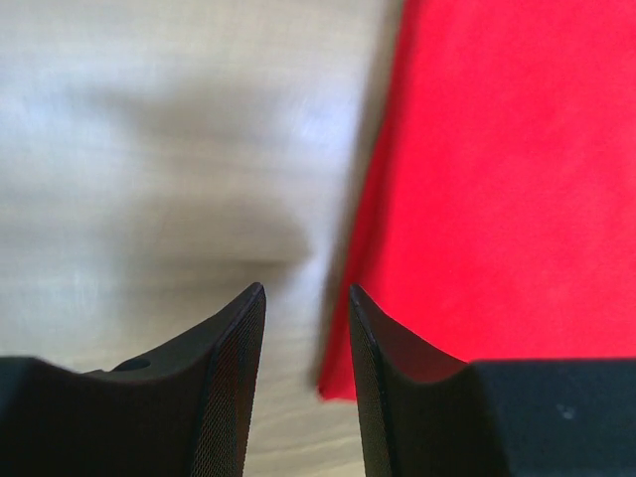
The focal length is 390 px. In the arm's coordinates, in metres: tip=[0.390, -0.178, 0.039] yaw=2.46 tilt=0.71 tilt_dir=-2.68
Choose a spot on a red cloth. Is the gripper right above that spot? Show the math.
Red cloth: at (493, 240)
Spot straight below the gripper: (288, 275)
Gap right in the picture ~ 0.098 m
Gap up in the picture ~ 0.009 m
Picture right, in the arm's axes = (cos(yaw), sin(yaw)) = (cos(2.46), sin(2.46)) = (-0.777, 0.630)
Picture up, in the arm's axes = (-sin(yaw), cos(yaw)) = (-0.630, -0.777)
Move = gap right * picture right + gap up * picture up = 0.098 * (-0.777, 0.630) + 0.009 * (-0.630, -0.777) = (-0.082, 0.055) m
New position = tip + move = (0.390, -0.178) + (-0.082, 0.055) = (0.308, -0.123) m
Length of the move = sqrt((-0.082)**2 + 0.055**2) = 0.099 m
Lined up (within 0.02 m)? 0.099 >= 0.02, so no
